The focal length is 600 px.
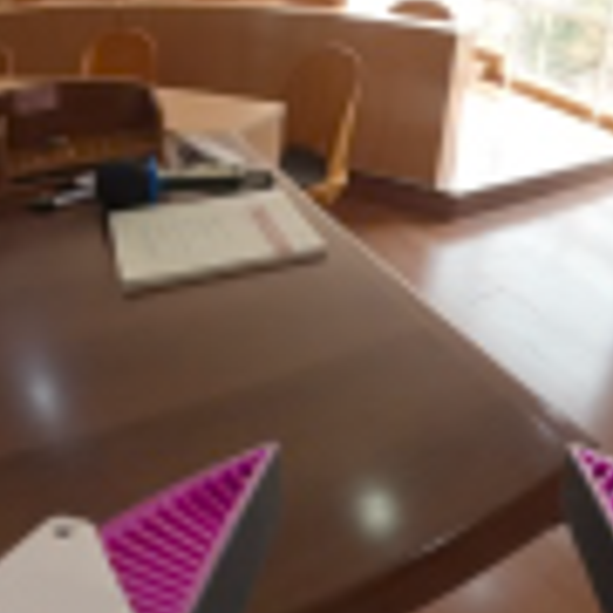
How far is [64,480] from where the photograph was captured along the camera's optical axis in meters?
0.448

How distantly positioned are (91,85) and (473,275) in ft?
6.579

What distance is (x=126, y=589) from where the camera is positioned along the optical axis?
95mm

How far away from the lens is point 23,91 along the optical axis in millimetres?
876

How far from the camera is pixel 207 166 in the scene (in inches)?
35.02

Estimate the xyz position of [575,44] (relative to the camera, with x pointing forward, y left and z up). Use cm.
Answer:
(409.6, -210.9, 209.7)

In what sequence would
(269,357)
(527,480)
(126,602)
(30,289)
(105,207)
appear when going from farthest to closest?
(105,207) > (30,289) > (269,357) > (527,480) > (126,602)

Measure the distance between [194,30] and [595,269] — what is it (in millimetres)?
2293

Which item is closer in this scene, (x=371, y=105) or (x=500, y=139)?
(x=371, y=105)

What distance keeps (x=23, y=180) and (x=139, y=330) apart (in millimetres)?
435

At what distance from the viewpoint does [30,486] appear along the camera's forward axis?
437mm

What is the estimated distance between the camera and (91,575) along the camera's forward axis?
94mm

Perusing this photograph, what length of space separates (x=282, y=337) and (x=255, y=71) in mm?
2422

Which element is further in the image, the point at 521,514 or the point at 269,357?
the point at 269,357

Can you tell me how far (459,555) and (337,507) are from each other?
105mm

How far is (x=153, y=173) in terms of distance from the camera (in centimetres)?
81.0

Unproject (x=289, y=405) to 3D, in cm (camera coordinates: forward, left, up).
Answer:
(53.2, 1.7, -8.9)

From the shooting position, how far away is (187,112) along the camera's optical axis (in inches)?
69.32

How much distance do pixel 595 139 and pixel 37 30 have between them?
12.144 ft

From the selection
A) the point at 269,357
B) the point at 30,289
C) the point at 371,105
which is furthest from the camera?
the point at 371,105

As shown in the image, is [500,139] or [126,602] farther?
[500,139]

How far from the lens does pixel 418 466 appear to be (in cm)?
47.2

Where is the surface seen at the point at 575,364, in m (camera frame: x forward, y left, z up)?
(2.074, -0.993, -0.238)
